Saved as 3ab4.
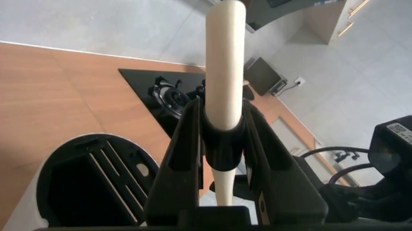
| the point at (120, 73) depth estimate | 691 mm |
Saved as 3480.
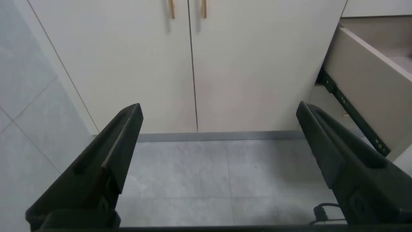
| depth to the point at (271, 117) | 848 mm |
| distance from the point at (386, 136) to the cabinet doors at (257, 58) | 390 mm |
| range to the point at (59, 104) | 695 mm |
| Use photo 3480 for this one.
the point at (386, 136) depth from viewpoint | 466 mm |
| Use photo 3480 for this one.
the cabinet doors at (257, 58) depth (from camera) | 663 mm |
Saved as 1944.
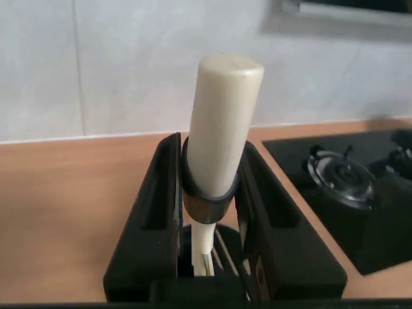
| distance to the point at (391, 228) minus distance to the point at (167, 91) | -155 mm |
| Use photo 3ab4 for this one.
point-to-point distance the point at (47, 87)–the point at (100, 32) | 254 mm |
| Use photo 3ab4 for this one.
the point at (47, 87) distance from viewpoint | 479 mm |
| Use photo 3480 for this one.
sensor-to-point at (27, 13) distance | 555 mm |
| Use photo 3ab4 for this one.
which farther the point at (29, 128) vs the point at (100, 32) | the point at (100, 32) |
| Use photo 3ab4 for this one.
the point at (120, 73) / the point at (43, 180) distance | 555 mm |
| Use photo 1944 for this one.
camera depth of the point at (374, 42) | 855 mm |
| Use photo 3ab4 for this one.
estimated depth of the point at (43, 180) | 192 mm |
